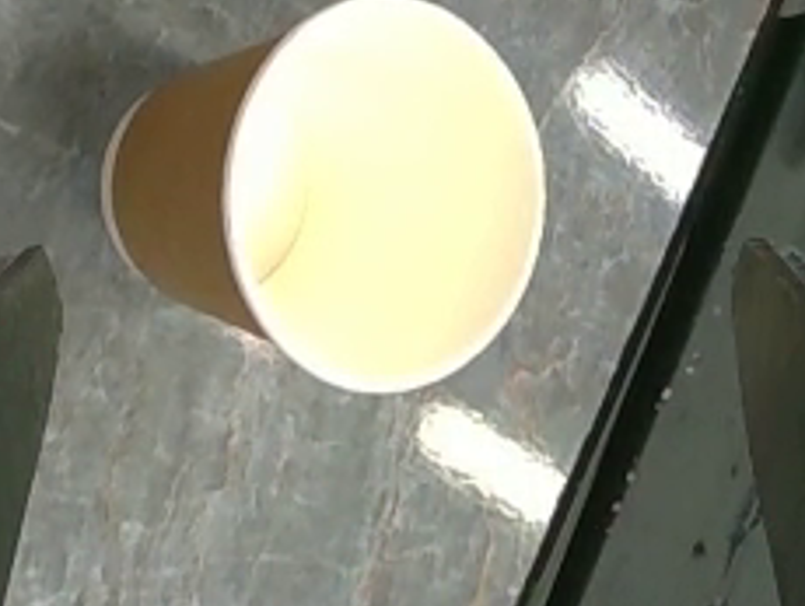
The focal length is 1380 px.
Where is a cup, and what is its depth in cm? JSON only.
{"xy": [334, 187], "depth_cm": 38.6}
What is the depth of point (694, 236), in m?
0.521
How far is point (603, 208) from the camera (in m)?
0.478
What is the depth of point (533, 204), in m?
0.332
